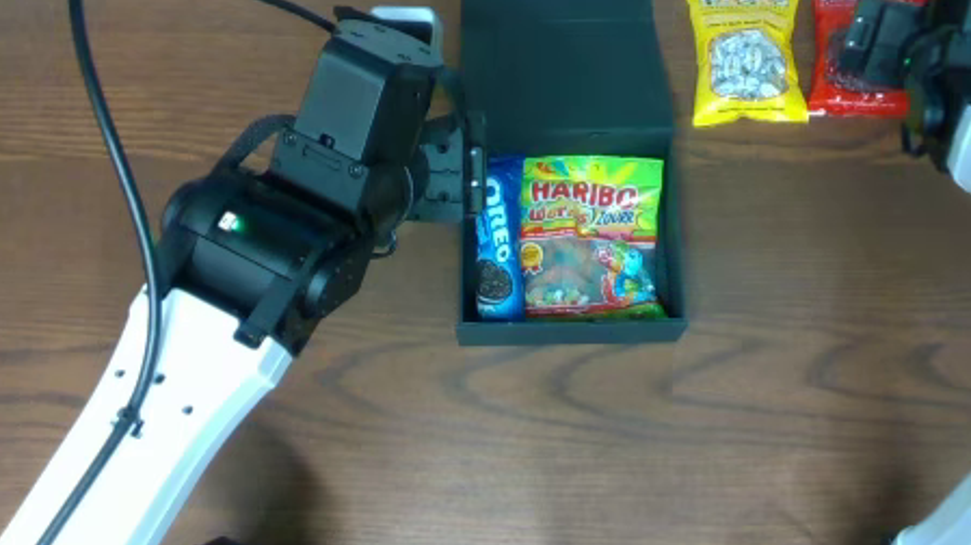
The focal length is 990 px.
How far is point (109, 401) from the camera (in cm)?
41.8
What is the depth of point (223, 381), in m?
0.422
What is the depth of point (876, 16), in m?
0.832
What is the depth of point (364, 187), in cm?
47.9
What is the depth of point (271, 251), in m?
0.437
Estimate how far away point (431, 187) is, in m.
0.608
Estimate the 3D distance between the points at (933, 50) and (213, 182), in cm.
55.0
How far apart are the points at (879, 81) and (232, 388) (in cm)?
61.6
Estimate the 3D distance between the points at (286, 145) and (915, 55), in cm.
52.1
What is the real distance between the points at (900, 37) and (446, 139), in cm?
43.1
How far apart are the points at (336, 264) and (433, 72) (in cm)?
11.0
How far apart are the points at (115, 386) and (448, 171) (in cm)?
24.4
